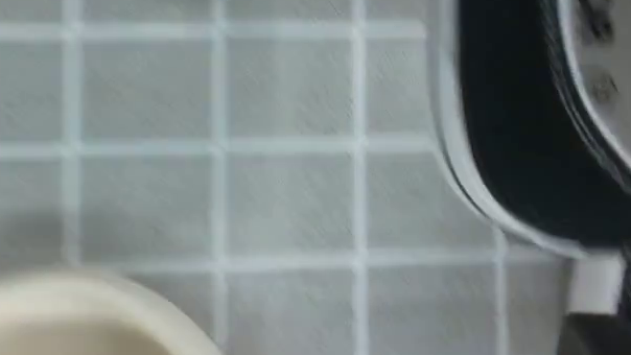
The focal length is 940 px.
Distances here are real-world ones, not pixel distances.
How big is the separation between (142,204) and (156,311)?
0.040 m

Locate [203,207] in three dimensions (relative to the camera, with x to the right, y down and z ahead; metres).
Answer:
(-0.037, 0.010, 0.311)

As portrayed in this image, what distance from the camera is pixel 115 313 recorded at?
0.923 feet

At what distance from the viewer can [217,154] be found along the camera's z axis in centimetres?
31.2

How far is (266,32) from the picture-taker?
31.6 centimetres

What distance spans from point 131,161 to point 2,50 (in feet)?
0.182

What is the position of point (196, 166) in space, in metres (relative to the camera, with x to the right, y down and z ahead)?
(-0.039, -0.004, 0.311)

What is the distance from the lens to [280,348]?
314mm

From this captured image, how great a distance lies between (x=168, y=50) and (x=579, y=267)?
155 mm

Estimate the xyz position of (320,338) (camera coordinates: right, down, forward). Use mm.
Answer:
(1, 54, 316)

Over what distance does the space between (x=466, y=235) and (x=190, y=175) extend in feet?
0.314

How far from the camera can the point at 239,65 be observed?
314 millimetres

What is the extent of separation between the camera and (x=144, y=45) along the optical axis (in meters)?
0.310

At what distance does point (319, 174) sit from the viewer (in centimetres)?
31.7

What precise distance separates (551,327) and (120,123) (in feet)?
0.529

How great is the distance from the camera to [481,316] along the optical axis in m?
0.325

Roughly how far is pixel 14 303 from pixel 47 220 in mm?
36

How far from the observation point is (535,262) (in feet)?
1.078
